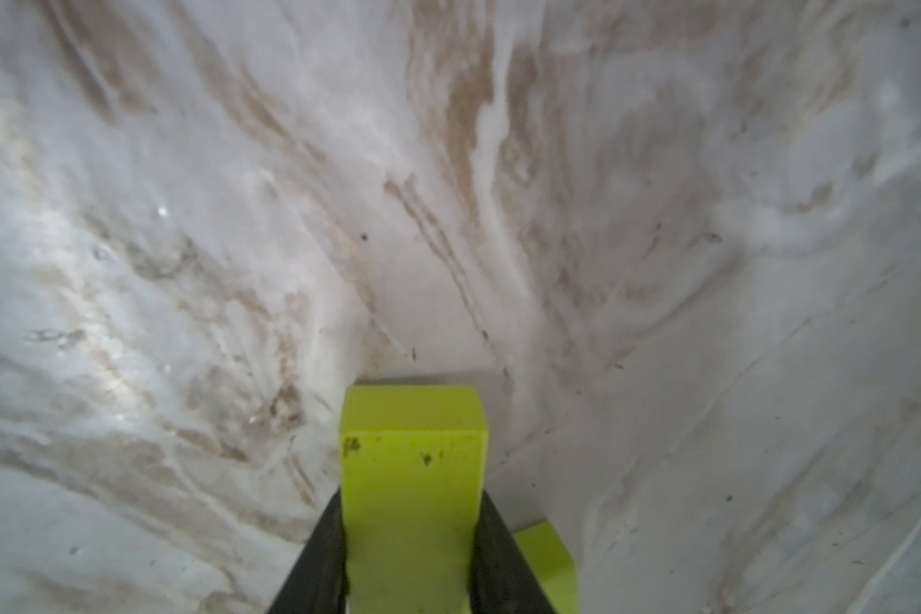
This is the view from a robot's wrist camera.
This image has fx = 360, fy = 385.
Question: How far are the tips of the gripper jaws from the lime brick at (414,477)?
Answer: 2.8 cm

